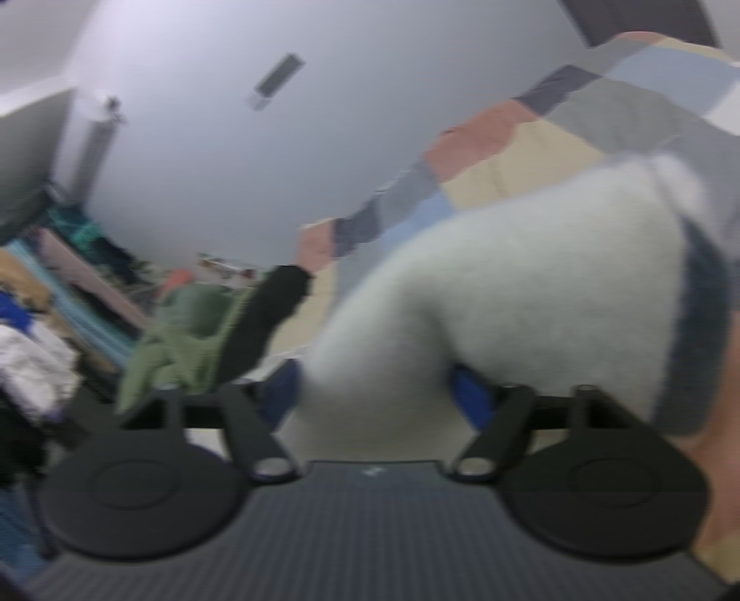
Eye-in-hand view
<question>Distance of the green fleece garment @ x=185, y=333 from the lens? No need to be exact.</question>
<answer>About 74 centimetres.</answer>
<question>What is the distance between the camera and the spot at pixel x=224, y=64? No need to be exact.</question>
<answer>About 129 centimetres.</answer>
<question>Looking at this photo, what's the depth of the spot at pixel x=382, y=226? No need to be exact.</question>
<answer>About 66 centimetres.</answer>
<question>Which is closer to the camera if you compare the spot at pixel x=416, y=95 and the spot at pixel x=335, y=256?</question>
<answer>The spot at pixel x=335, y=256.</answer>
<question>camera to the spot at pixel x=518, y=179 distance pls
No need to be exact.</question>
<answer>About 44 centimetres.</answer>
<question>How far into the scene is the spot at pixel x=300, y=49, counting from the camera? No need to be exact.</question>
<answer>About 126 centimetres.</answer>
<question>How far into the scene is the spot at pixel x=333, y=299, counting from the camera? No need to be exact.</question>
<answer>About 63 centimetres.</answer>
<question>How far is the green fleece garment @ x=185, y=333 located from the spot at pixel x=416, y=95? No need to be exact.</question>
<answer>About 135 centimetres.</answer>
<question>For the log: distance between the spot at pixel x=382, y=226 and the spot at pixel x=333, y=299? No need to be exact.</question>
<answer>About 17 centimetres.</answer>
